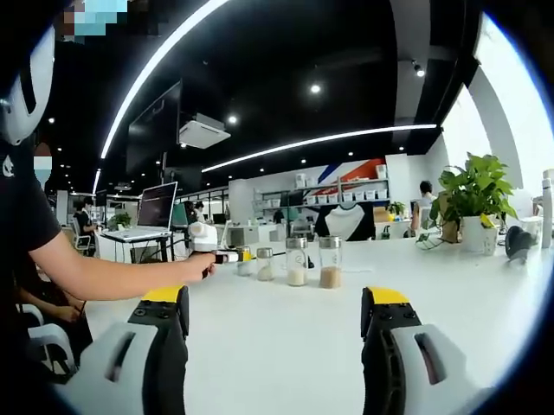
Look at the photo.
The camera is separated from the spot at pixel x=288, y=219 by 3.98 m.
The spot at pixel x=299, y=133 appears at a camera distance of 4.08 m.
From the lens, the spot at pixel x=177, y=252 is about 1.97 m away.
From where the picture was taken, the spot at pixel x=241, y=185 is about 6.09 m away.
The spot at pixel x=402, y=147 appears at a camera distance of 4.19 m.
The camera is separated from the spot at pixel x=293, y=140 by 4.46 m.
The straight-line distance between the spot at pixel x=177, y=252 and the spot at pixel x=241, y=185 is 4.32 m.
